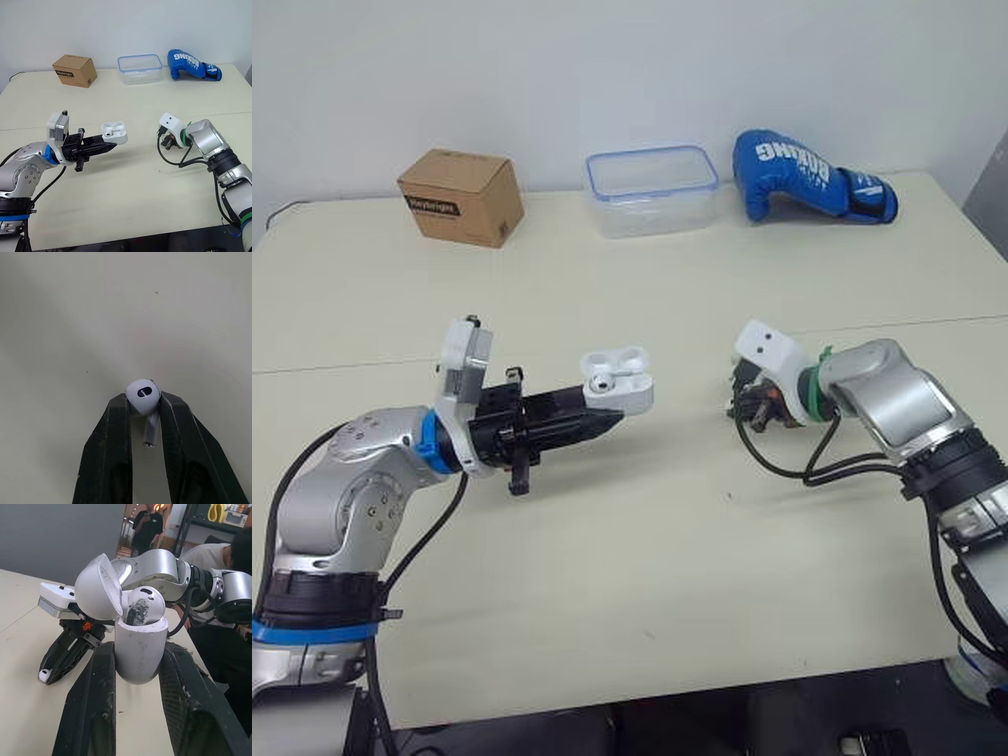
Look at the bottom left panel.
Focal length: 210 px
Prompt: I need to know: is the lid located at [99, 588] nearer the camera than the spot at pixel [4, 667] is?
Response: Yes

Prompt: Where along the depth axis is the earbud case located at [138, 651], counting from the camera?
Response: About 7.7 cm

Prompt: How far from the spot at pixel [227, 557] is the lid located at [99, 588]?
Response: About 109.4 cm

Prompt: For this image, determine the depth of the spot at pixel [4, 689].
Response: About 23.5 cm

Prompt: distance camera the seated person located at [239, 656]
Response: About 98.7 cm

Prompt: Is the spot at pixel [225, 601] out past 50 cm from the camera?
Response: No

